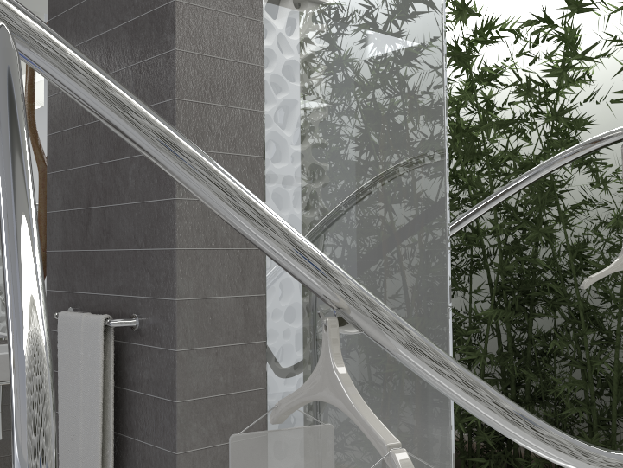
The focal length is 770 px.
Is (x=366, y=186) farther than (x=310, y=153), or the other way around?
(x=366, y=186)

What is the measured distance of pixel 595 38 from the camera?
5.52 meters

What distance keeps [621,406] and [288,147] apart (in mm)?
3647

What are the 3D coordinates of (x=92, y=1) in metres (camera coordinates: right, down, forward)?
(-0.69, -0.73, 2.37)

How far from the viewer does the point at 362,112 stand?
2525 mm

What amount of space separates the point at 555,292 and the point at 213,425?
11.6 ft

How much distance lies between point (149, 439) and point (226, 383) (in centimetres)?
26

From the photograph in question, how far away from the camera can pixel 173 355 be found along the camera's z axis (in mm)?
2010

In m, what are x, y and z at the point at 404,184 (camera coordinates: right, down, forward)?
(0.32, -0.17, 2.67)

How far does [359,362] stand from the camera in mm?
2485

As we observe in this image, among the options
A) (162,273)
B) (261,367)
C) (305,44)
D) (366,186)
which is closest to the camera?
(162,273)

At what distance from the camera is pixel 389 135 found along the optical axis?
8.58 feet

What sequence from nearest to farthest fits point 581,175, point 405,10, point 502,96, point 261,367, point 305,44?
point 261,367 < point 305,44 < point 405,10 < point 581,175 < point 502,96

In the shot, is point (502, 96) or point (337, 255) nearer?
point (337, 255)

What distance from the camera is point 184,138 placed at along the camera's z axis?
1078 mm

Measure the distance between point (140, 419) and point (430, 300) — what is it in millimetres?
1128

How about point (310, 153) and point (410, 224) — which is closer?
point (310, 153)

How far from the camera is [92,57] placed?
2357 mm

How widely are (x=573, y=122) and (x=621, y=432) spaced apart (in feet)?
7.17

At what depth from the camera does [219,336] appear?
210 centimetres

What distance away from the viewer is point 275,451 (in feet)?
4.41

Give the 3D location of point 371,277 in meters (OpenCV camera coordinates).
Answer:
(0.19, 0.14, 2.53)

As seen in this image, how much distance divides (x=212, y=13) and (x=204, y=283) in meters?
0.75
